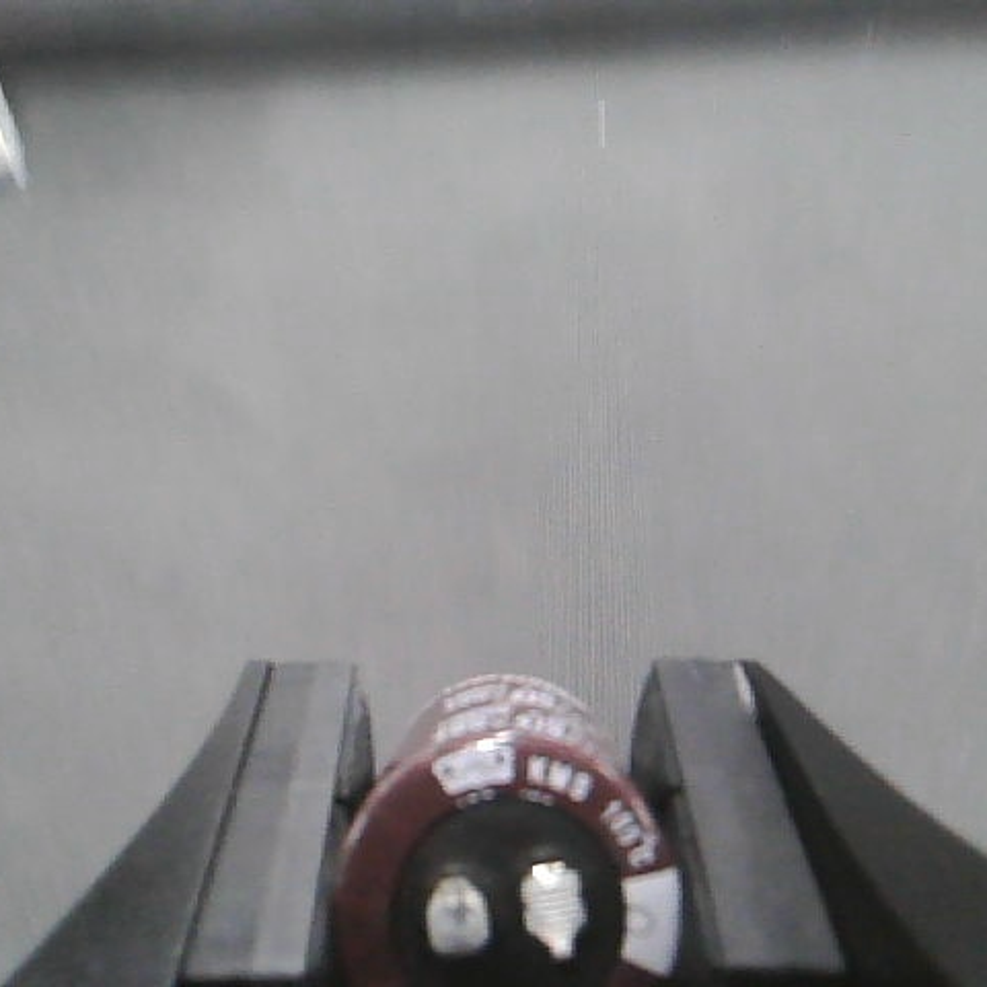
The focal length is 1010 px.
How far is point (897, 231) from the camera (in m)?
0.568
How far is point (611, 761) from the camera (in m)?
0.095
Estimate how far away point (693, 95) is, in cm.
70.3
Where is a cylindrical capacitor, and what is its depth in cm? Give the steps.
Pixel: (506, 862)
Endpoints: (350, 830), (659, 830)
Span in the image = 659 - 350 = 309 px
Actual span ≈ 2.7 cm
Distance = focal length × actual span / span in the image = 1010 × 2.7 / 309 = 8.8 cm
